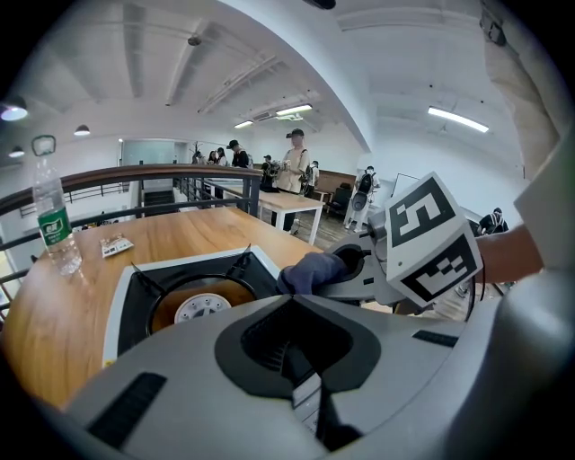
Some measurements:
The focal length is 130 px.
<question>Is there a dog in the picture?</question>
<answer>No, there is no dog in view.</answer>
<question>Relative to the surface at [391, 296], how far back does the surface at [322, 269] sit?</question>
<answer>6.2 cm</answer>
<question>Work out whether the surface at [216, 224] or the spot at [310, 269] is the more distant one.</question>
<answer>The surface at [216, 224]</answer>
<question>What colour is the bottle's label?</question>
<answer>Green and white.</answer>
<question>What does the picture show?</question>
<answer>A fisheye view from a gripper over a wooden table with a bottle and a dark appliance, with people standing in a large white room behind.</answer>
